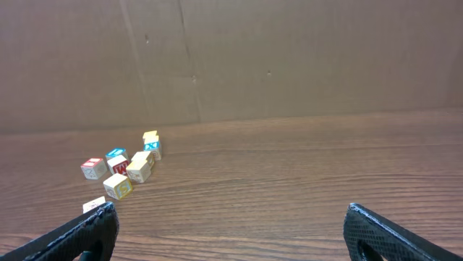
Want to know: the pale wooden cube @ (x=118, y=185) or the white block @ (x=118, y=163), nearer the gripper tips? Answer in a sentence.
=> When the pale wooden cube @ (x=118, y=185) and the white block @ (x=118, y=163) are compared by distance to the fingertips, the closer is the pale wooden cube.
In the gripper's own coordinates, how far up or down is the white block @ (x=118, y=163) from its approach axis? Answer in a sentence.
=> The up/down move of the end effector in its own frame that lines it up with the white block @ (x=118, y=163) is 0.173 m down.
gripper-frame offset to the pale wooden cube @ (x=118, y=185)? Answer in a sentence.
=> Measured from the fingertips in the gripper frame, the pale wooden cube @ (x=118, y=185) lies 0.186 m left, 0.174 m down and 0.242 m forward.
